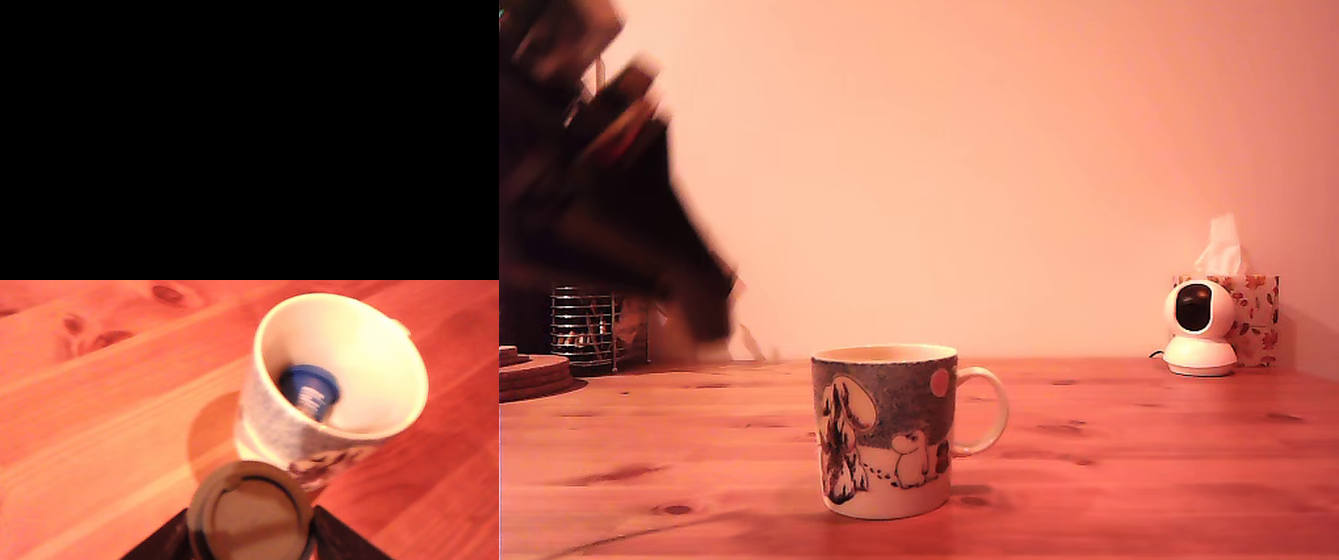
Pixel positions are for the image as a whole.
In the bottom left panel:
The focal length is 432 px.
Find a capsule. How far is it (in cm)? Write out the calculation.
Pixel: (250, 525)
Endpoints: (189, 530), (312, 525)
Span in the image = sqrt((312 - 189)^2 + (530 - 525)^2) = 123 px
Physical span: about 3.3 cm
Distance = focal length * physical span / span in the image = 432 * 3.3 / 123 = 11.6 cm
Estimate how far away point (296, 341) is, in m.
0.240
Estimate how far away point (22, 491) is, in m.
0.223
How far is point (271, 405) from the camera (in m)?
0.190
